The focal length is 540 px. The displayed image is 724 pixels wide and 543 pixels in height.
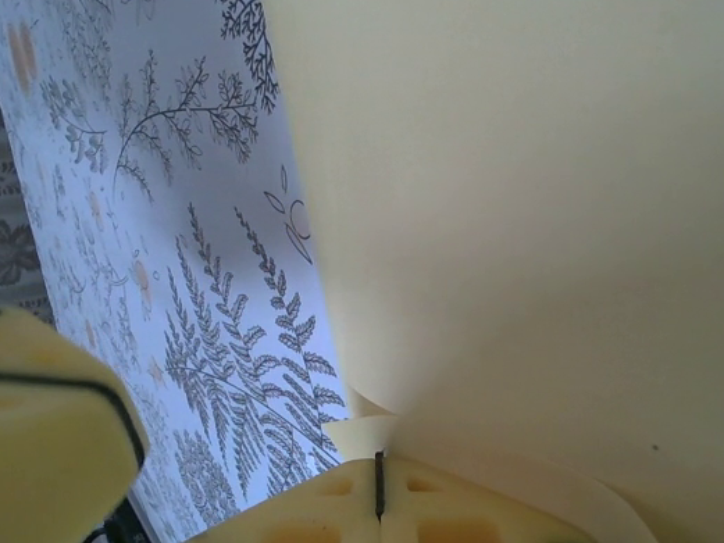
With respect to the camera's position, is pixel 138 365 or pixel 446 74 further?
pixel 138 365

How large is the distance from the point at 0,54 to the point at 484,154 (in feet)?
1.330

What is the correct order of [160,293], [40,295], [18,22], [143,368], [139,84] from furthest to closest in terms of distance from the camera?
[40,295]
[18,22]
[143,368]
[160,293]
[139,84]

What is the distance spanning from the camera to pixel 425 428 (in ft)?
0.273

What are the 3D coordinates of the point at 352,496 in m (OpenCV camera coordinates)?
(-0.001, 0.032, 0.075)

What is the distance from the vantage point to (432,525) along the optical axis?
6.9 cm

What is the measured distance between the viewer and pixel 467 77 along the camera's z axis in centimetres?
6.1

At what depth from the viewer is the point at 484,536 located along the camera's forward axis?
0.069 m

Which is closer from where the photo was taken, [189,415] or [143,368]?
[189,415]

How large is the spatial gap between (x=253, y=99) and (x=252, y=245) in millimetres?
32

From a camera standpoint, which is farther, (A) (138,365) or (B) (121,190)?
(A) (138,365)

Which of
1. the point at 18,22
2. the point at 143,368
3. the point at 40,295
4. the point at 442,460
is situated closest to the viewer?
the point at 442,460

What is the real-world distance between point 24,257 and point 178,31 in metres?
0.522

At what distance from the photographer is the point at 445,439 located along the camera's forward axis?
0.263ft

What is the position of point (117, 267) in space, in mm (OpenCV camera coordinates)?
(-104, -2, 232)

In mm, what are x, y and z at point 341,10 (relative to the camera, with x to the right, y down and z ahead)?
(-3, -37, 77)

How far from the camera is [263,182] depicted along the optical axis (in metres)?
0.109

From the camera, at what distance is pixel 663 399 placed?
0.169ft

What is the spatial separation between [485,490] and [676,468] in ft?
0.098

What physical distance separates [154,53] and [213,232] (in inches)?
1.92

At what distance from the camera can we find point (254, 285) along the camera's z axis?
12.5cm

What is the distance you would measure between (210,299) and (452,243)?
97 mm

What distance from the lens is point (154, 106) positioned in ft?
0.487
